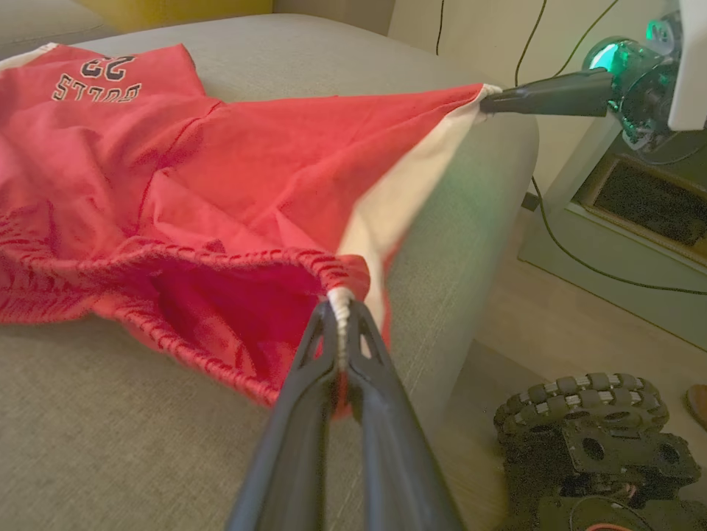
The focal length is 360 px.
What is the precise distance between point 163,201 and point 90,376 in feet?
0.28

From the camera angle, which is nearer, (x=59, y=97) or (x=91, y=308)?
(x=91, y=308)

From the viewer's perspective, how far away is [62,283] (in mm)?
144

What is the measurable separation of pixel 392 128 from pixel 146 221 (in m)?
0.17

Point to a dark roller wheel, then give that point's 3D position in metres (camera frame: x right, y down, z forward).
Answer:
[582,412], at (0.303, 0.195, 0.489)

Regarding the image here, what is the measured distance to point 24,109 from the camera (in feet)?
0.70

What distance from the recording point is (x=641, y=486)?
0.45 metres

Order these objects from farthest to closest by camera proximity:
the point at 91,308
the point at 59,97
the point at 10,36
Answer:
the point at 10,36, the point at 59,97, the point at 91,308

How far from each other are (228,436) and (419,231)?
0.19m

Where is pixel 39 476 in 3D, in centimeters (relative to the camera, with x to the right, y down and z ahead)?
(-10.9, 7.4, 11.8)

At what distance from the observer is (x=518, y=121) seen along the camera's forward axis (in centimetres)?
48.6

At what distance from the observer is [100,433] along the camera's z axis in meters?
0.13

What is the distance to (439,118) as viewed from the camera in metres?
0.26

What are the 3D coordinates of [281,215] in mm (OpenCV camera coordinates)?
(-38, -26, 189)

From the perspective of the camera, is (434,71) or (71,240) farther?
(434,71)

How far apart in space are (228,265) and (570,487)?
1.761 ft

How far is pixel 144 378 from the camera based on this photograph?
0.484 ft

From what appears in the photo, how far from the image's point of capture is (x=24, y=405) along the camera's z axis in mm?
128

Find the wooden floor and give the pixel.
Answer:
[554,331]
